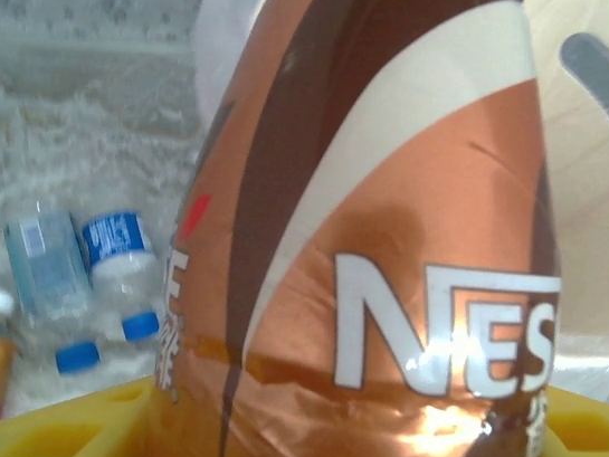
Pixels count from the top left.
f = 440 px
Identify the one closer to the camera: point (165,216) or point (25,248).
point (25,248)
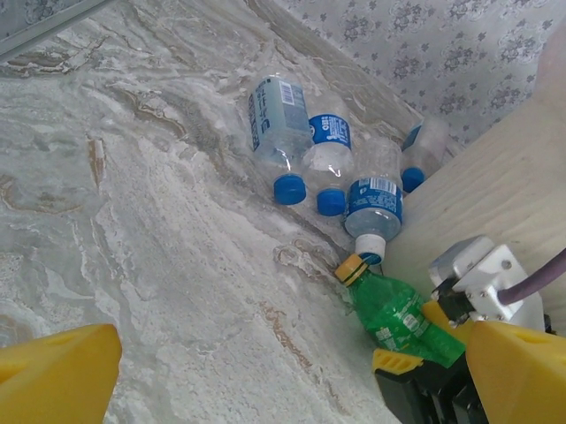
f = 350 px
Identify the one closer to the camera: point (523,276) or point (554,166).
point (523,276)
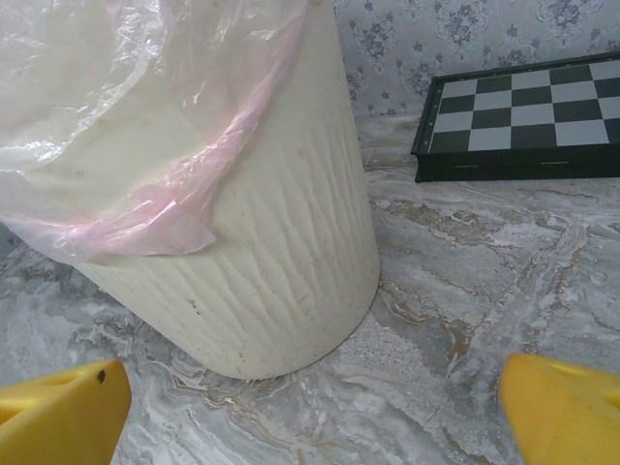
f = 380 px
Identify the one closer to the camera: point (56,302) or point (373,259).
point (373,259)
